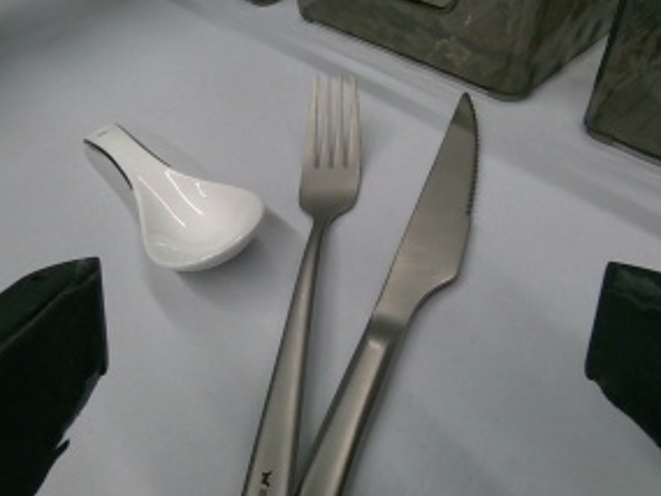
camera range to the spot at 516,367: 0.15 metres
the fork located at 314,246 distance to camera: 0.18 metres
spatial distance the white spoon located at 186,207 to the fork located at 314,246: 0.05 metres
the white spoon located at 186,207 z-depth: 0.19 metres
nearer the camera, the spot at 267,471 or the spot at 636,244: The spot at 267,471
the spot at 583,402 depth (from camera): 0.14 metres
